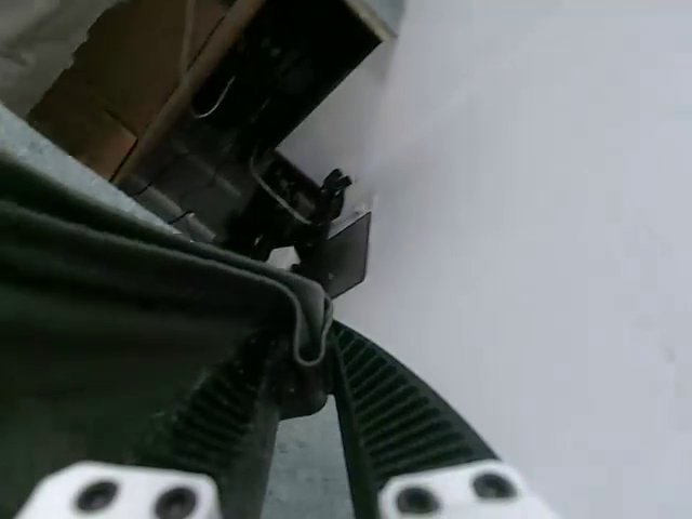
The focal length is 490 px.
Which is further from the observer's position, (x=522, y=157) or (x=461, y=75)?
(x=461, y=75)

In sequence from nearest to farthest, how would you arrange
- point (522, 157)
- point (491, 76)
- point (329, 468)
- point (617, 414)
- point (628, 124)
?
point (329, 468) → point (617, 414) → point (628, 124) → point (522, 157) → point (491, 76)

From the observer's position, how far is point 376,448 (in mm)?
89

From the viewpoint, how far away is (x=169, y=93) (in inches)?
38.56

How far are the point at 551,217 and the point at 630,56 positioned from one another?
264 mm

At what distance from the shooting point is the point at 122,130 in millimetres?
1011

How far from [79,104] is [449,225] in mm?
769

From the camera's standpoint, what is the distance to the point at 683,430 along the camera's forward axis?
463mm

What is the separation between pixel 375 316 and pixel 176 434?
2.878 ft

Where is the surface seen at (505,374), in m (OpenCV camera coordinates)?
(0.221, 0.162, 0.656)

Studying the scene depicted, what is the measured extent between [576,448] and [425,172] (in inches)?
25.44

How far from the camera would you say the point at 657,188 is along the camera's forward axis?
0.592m

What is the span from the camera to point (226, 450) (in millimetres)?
86

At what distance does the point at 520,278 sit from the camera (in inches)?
28.13

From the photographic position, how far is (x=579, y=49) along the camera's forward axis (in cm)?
82.1

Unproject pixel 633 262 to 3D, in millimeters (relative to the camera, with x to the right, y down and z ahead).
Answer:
(344, 10, 579)

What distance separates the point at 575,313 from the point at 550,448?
0.544 ft

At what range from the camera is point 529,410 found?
0.605m

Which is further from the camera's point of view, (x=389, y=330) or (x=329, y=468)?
(x=389, y=330)

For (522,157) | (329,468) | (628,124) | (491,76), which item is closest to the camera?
(329,468)

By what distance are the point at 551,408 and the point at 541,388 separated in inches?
1.12

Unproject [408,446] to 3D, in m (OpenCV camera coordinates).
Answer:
(0.012, 0.035, 0.089)

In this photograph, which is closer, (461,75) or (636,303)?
(636,303)
